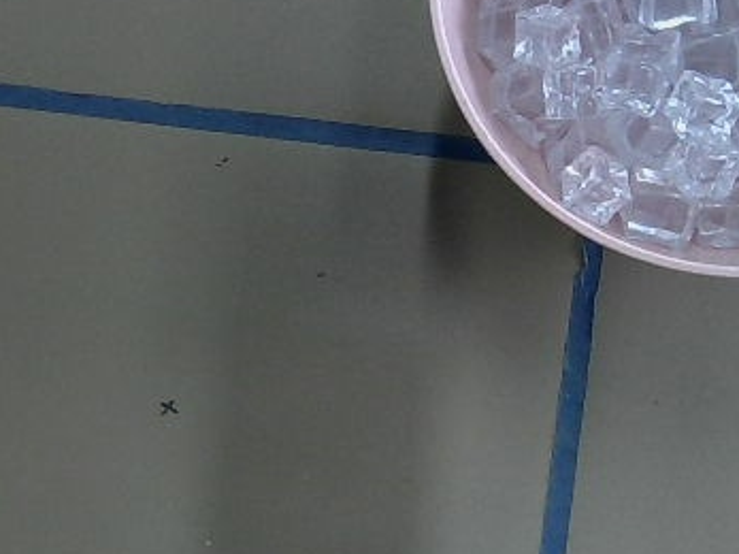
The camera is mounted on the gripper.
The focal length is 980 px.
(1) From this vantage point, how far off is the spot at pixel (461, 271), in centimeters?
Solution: 41.5
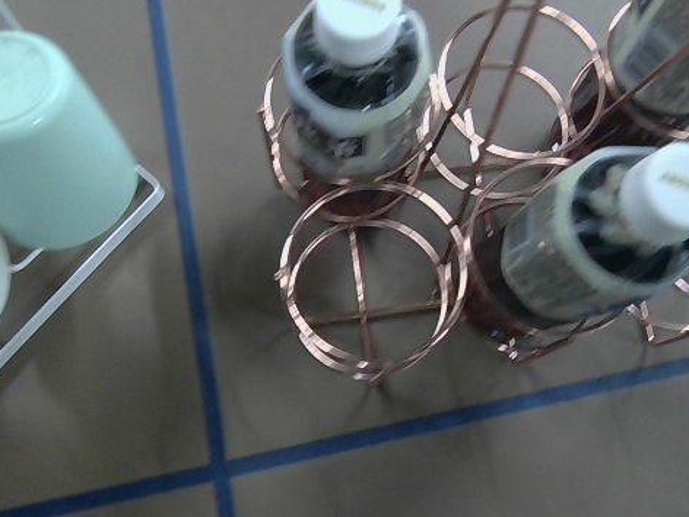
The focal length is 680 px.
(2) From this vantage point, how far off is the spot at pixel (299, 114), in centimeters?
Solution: 28.2
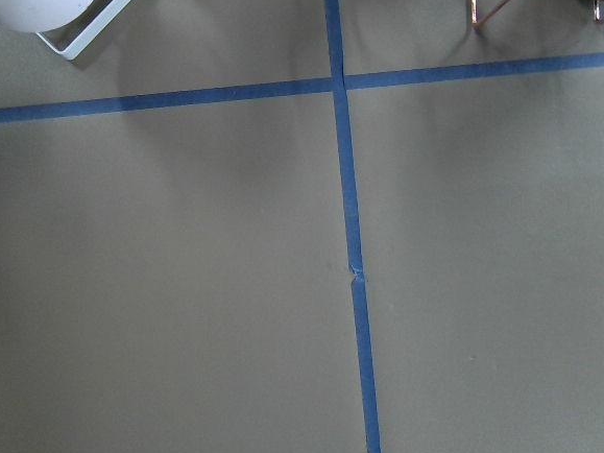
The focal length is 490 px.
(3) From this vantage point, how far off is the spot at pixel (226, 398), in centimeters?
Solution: 34.4
